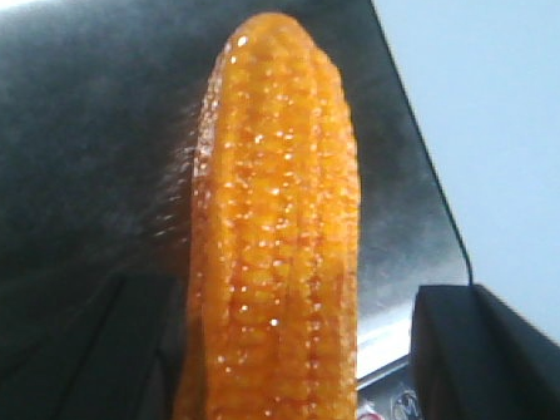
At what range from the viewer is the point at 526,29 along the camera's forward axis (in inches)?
10.57

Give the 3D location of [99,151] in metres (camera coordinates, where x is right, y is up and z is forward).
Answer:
(-0.047, 0.016, 0.164)

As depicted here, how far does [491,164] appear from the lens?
0.822 ft

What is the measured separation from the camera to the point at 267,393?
0.131 meters

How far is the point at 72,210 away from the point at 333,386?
7.9 centimetres

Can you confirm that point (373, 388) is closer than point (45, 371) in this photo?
No

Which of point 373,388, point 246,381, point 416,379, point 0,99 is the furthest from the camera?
point 373,388

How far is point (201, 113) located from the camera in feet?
0.568

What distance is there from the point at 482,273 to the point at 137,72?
152mm

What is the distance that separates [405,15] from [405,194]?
0.096 m

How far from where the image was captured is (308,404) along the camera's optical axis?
5.21 inches

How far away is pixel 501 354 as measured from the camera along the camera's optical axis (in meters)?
0.093

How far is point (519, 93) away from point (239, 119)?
0.549ft

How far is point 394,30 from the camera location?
24.6cm

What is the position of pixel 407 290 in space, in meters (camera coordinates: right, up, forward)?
(0.039, -0.024, 0.187)

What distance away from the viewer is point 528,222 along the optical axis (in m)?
0.252

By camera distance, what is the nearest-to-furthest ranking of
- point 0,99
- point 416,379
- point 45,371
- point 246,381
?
point 45,371 < point 416,379 < point 246,381 < point 0,99

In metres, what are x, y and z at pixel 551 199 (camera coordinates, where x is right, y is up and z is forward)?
(0.116, 0.004, 0.257)

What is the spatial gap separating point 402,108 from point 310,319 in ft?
0.292

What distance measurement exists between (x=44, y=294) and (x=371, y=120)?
0.105 meters

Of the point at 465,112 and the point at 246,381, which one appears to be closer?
the point at 246,381

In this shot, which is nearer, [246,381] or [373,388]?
[246,381]

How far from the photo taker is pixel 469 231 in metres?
0.242
